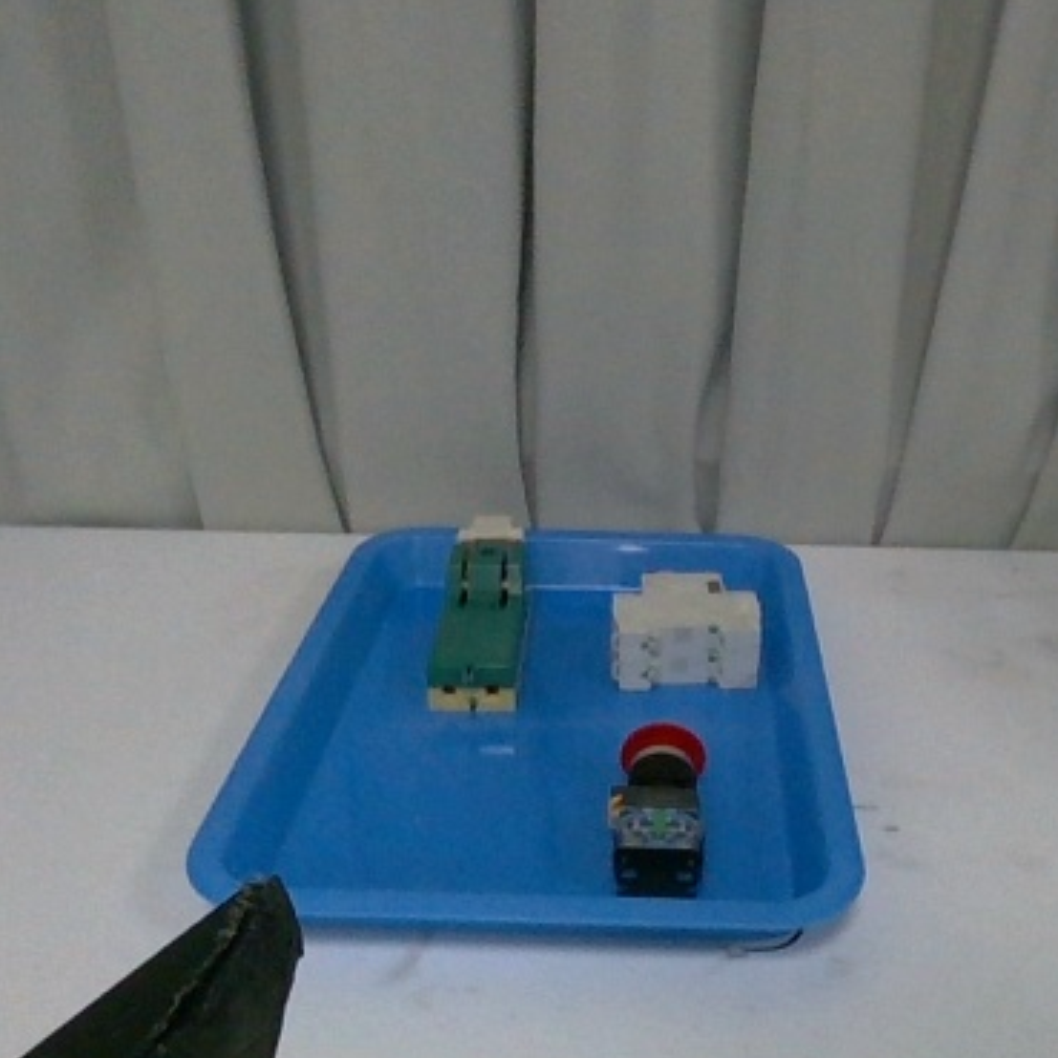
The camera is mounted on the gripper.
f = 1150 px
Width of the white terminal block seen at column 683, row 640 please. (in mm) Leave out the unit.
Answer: 75
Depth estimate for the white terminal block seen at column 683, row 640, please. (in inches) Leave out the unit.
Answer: 22.9
